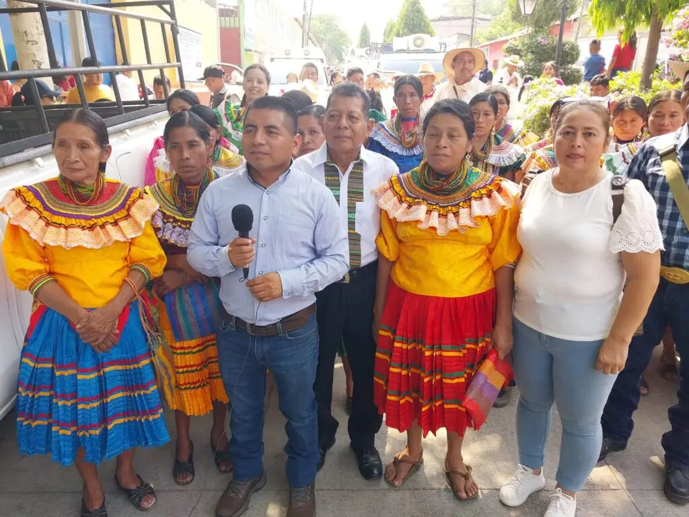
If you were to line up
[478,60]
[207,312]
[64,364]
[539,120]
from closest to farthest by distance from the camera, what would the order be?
[64,364] → [207,312] → [478,60] → [539,120]

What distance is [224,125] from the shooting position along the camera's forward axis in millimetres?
4562

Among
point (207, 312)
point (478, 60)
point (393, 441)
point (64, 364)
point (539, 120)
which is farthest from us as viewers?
point (539, 120)

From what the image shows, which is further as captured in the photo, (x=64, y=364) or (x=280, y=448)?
(x=280, y=448)

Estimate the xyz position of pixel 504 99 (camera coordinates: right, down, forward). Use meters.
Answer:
(1.31, -1.30, 4.07)

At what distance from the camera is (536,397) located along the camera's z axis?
2.31 m

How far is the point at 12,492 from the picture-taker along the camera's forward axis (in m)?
2.53

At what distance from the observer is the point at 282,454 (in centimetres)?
279

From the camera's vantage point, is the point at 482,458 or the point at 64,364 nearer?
the point at 64,364

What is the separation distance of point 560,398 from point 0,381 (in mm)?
2427

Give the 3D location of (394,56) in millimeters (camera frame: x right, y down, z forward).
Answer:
(1634, -6590, 16141)

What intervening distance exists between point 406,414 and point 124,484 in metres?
1.43

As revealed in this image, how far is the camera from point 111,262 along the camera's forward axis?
2.11 meters

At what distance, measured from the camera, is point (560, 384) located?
2.17 meters

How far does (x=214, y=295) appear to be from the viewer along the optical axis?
2.47 meters

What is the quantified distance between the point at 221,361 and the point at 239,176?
852 mm

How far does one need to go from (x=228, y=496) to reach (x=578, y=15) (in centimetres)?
3215

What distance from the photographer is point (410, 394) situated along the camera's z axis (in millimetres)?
2434

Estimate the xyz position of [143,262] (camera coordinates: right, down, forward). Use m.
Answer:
(-0.88, 0.02, 2.18)

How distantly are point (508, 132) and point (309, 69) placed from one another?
596cm

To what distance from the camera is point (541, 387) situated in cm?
228

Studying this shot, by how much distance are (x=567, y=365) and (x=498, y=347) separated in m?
0.31
